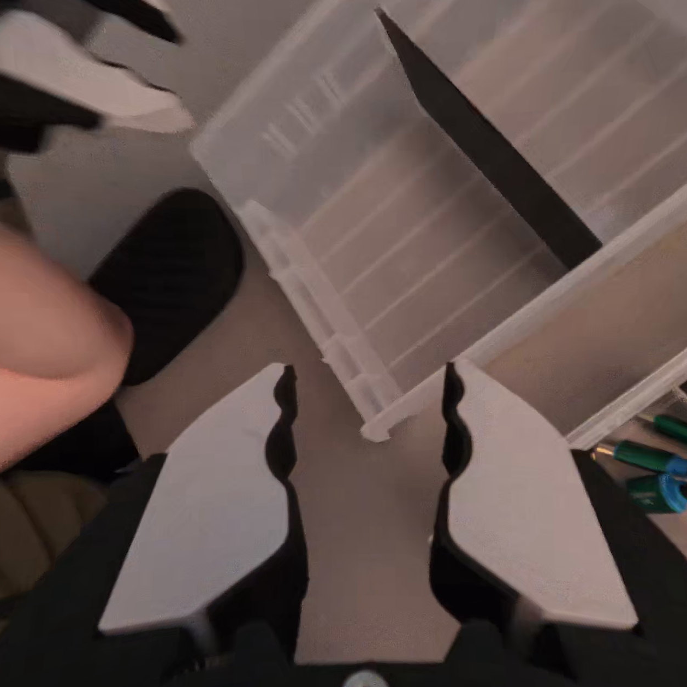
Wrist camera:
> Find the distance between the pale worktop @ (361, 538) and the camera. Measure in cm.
29.7 cm.
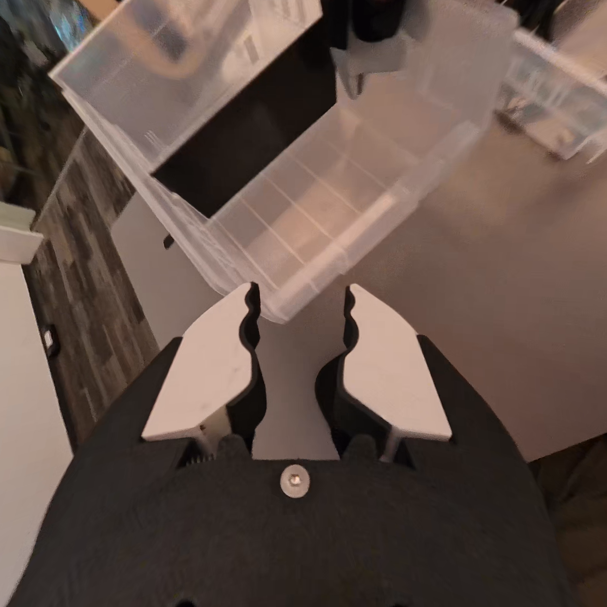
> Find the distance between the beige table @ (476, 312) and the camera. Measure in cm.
29.2 cm.
